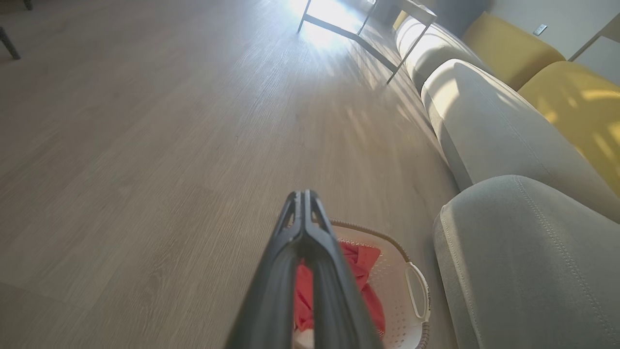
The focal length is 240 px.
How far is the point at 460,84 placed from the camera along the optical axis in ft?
4.047

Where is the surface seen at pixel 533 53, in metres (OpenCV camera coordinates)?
(1.477, -0.742, 1.487)

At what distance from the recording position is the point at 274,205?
2.090 ft

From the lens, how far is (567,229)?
469mm

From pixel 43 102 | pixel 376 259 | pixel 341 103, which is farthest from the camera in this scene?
pixel 341 103

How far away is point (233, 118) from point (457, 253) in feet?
2.561

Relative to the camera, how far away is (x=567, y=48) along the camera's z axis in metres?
1.572

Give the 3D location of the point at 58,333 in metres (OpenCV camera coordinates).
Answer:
(-0.388, 0.261, 0.339)

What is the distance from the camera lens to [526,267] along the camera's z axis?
463 mm

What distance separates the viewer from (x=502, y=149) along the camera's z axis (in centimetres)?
87.4

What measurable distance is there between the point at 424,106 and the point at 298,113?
3.406ft

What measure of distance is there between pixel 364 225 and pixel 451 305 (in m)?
0.293

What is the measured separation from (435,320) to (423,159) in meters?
0.701

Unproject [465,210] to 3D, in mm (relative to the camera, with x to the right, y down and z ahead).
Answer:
(426, 120, 637)

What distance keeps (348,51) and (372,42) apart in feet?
1.819

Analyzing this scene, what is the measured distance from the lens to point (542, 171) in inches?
29.17

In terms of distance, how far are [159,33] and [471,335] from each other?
4.697 feet

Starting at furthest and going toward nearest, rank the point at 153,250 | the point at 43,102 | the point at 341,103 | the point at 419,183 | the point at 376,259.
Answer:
1. the point at 341,103
2. the point at 419,183
3. the point at 43,102
4. the point at 376,259
5. the point at 153,250

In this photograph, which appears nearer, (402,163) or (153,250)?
(153,250)

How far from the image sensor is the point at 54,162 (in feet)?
1.650

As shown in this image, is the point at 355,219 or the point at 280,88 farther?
the point at 280,88

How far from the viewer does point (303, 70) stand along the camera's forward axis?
1238mm
